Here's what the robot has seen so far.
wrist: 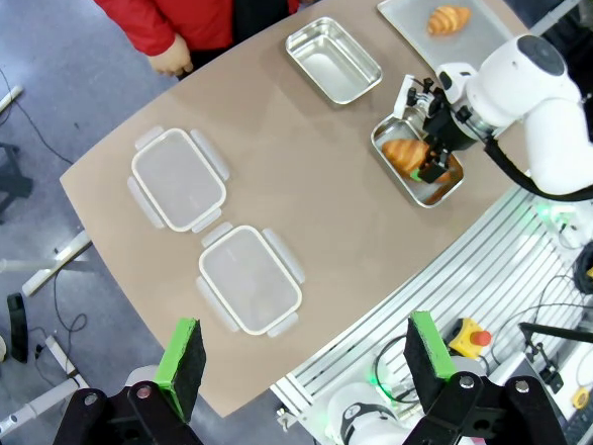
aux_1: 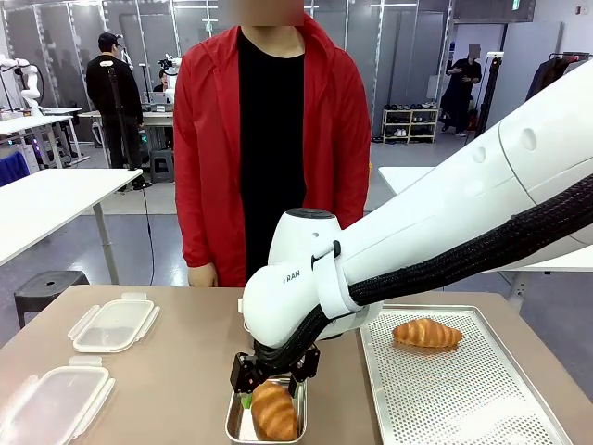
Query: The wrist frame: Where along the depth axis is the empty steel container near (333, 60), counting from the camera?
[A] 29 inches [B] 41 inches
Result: A
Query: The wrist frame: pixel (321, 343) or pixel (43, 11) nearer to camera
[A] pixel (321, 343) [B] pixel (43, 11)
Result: A
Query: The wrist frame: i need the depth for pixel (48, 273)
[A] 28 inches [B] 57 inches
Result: B
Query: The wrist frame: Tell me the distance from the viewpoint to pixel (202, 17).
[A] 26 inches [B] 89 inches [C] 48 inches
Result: A
